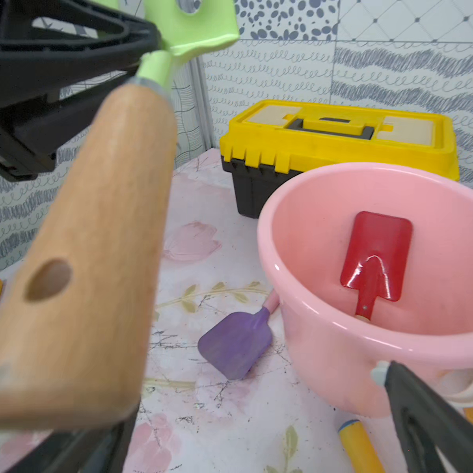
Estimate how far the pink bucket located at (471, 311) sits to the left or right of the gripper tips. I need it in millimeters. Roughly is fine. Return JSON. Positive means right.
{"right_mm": 193}
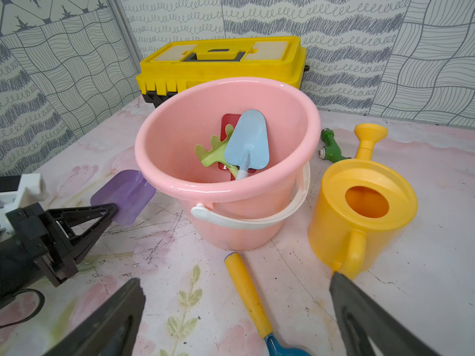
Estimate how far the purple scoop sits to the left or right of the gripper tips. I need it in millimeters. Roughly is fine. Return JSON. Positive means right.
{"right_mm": -174}
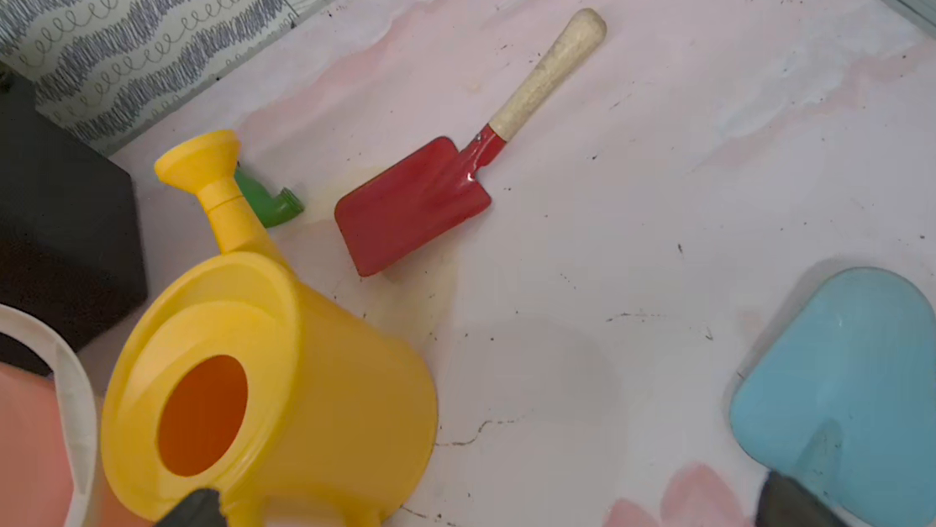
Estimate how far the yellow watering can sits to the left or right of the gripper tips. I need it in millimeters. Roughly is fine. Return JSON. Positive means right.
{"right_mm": -79}
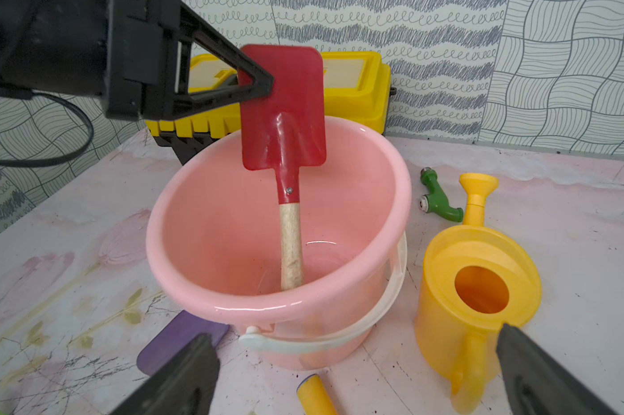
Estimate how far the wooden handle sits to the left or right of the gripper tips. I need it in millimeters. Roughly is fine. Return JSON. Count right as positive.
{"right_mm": -51}
